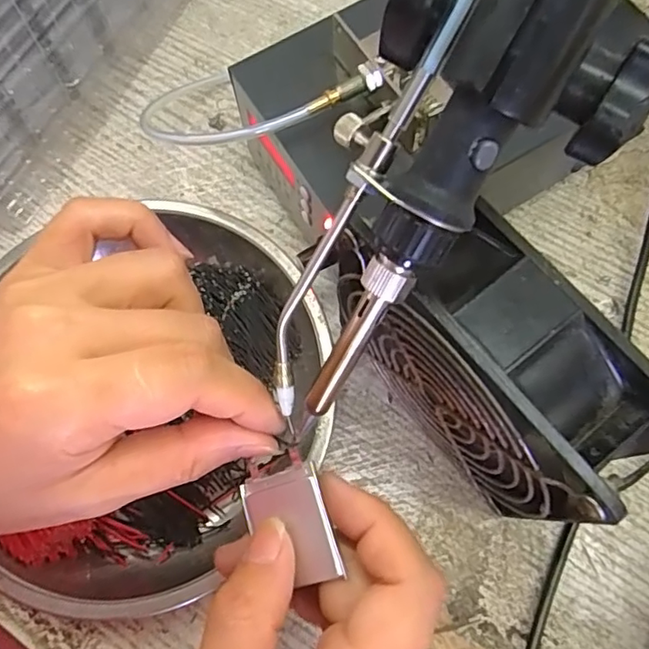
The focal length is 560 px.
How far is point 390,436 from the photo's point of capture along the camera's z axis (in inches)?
10.92

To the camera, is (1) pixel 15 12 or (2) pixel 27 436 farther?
(1) pixel 15 12

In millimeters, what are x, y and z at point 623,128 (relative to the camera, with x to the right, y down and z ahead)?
(74, -48, 138)

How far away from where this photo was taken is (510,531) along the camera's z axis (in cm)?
26.1

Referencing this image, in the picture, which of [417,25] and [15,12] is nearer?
[417,25]

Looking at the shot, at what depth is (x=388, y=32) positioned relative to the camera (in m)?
0.138

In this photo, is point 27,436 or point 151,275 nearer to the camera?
point 27,436

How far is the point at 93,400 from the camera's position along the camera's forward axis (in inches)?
5.58

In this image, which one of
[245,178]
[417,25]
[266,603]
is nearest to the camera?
[417,25]

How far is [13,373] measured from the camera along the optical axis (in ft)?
0.457

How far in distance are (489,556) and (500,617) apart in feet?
0.083

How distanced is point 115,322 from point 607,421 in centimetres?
15.1

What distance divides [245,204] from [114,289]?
168mm

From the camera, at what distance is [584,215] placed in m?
0.309

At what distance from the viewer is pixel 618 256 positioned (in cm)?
30.1

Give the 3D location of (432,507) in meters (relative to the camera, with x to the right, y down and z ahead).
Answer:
(0.051, 0.087, 0.266)

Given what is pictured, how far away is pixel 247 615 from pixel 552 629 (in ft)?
0.542

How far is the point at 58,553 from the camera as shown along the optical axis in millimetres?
249

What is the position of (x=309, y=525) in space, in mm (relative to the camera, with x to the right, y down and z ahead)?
(-5, 63, 173)

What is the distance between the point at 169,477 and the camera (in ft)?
0.554

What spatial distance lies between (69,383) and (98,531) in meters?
0.150

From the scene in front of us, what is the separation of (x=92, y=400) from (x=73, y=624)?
174 millimetres

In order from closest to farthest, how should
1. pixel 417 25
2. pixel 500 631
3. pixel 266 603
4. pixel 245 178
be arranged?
pixel 417 25 → pixel 266 603 → pixel 500 631 → pixel 245 178
